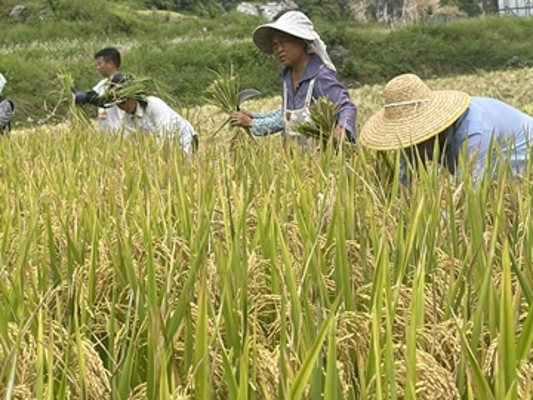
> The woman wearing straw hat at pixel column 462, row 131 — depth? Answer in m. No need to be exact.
4.5
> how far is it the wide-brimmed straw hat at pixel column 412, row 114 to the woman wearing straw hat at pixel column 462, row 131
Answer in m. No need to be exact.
0.2
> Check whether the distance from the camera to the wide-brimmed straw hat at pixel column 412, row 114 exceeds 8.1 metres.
Nope
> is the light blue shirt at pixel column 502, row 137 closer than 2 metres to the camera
Nope
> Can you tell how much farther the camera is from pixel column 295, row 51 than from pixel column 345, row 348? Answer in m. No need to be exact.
2.6
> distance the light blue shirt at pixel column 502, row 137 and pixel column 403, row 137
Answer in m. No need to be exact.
0.4
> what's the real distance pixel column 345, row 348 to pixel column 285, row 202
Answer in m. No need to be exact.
0.9
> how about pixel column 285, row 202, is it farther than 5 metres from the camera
Nope
